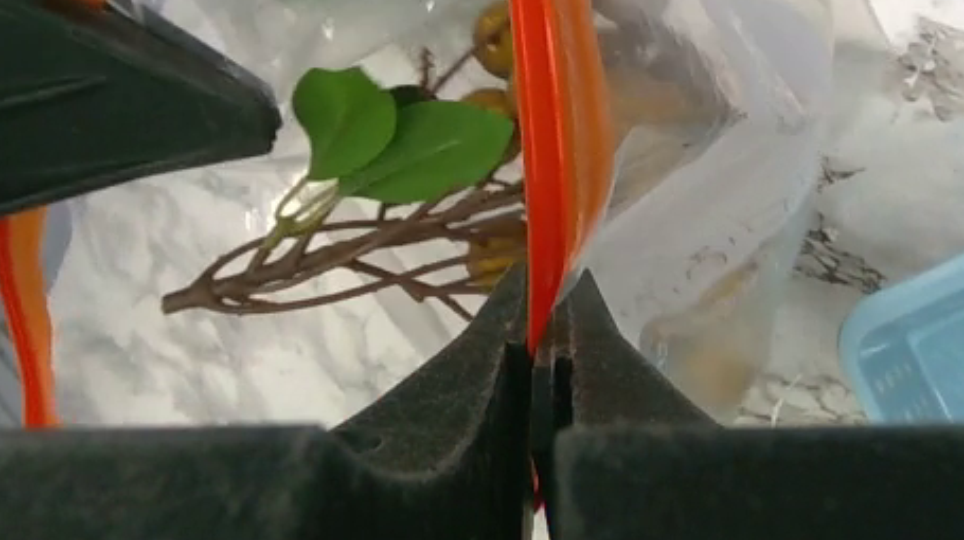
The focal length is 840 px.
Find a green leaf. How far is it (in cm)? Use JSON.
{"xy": [348, 115], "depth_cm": 13.7}
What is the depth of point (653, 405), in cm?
8.2
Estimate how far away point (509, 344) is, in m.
0.101
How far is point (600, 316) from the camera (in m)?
0.112
